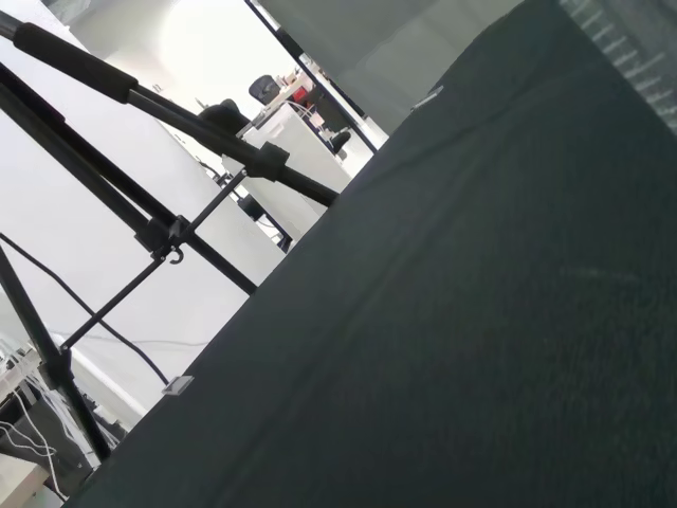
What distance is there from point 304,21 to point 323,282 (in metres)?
1.863

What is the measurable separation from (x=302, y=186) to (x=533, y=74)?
0.975 ft

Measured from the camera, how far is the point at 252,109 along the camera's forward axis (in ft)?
25.010

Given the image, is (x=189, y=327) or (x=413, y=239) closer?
(x=413, y=239)

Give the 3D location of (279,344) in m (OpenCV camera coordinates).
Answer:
(-0.042, 0.062, 0.443)

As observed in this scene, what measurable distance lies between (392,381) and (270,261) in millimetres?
2708

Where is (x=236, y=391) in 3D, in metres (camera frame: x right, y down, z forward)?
(-0.070, 0.091, 0.430)

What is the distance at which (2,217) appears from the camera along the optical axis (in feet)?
6.470

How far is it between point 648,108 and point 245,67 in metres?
7.519

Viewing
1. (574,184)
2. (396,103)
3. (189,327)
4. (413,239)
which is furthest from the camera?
(189,327)

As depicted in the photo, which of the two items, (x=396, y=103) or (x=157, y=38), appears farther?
(x=157, y=38)

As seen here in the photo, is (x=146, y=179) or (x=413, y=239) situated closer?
(x=413, y=239)

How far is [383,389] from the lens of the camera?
290 mm

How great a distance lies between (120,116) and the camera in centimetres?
232.7

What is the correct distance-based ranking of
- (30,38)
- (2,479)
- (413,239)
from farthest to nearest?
(2,479)
(30,38)
(413,239)

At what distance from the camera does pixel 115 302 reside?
78.7cm

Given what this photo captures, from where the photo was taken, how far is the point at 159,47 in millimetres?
7422

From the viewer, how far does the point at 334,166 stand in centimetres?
290.9

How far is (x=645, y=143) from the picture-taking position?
297mm

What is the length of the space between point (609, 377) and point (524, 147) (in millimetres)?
233

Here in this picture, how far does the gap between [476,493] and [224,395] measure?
0.888 feet

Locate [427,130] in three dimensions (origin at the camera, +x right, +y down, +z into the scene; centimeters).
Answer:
(8.4, -12.2, 63.3)

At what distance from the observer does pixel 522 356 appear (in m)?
0.236
